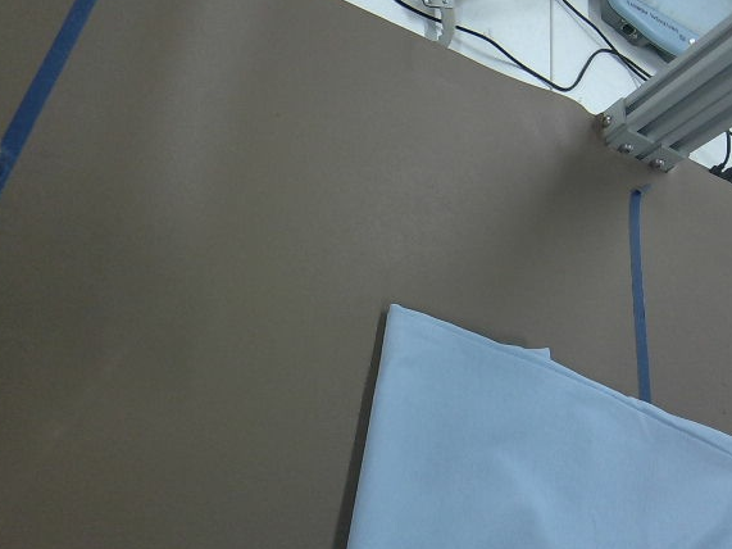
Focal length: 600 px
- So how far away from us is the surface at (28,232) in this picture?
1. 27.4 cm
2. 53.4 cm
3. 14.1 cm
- 1.
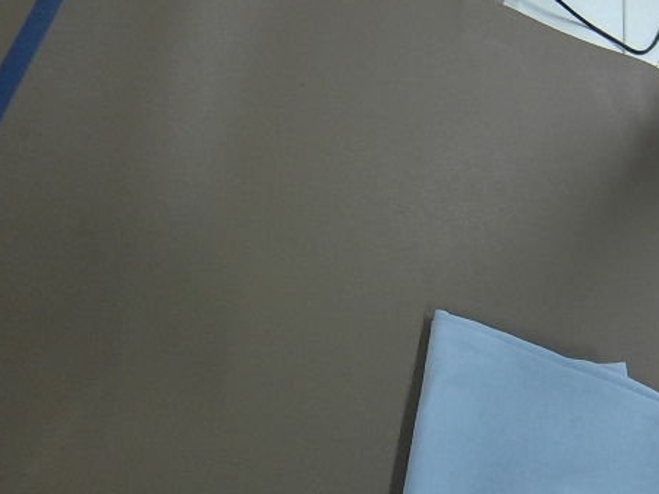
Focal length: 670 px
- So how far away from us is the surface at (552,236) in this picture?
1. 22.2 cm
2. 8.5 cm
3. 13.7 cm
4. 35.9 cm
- 4.
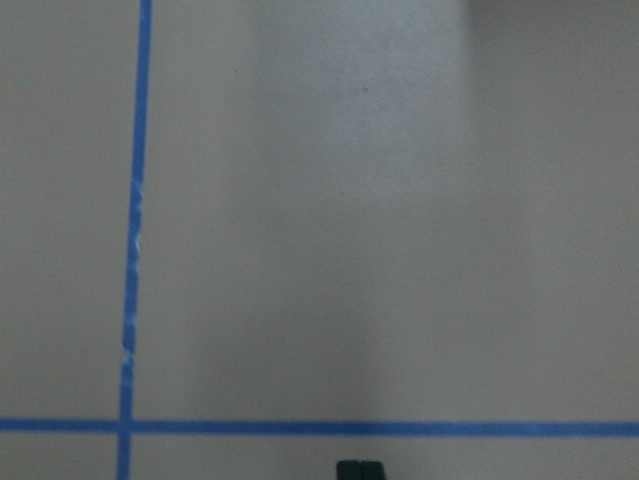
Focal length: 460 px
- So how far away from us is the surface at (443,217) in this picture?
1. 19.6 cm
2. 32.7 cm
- 2.
